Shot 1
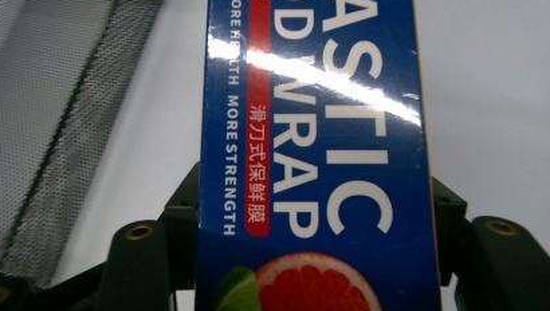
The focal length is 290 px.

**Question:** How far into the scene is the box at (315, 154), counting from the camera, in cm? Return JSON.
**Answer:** {"value_cm": 6.4}

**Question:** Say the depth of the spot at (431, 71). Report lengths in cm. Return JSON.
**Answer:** {"value_cm": 23.5}

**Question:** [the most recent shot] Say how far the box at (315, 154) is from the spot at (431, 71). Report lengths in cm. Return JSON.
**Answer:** {"value_cm": 21.9}

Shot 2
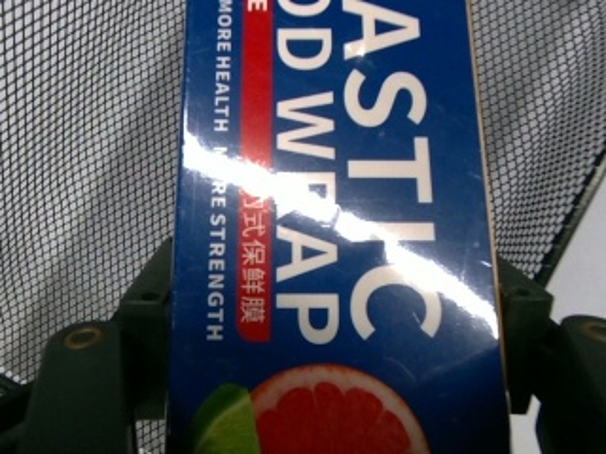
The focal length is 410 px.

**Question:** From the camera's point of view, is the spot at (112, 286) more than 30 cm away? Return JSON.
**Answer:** {"value": false}

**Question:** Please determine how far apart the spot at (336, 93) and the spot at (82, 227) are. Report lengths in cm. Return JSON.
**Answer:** {"value_cm": 16.7}

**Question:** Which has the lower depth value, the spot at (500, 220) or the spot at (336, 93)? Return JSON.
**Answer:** {"value": "spot at (336, 93)"}

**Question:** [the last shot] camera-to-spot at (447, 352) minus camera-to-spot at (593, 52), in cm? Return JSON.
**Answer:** {"value_cm": -12.0}

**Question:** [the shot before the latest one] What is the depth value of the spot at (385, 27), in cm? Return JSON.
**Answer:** {"value_cm": 6.9}

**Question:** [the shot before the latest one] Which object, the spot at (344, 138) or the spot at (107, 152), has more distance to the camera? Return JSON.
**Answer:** {"value": "spot at (107, 152)"}

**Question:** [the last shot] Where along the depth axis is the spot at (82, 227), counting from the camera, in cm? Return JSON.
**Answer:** {"value_cm": 19.0}

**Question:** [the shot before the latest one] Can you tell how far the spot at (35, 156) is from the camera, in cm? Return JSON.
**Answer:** {"value_cm": 26.0}

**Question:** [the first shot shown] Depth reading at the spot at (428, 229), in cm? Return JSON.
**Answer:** {"value_cm": 6.2}

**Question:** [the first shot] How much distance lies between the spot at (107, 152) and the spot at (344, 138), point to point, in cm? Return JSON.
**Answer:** {"value_cm": 24.6}

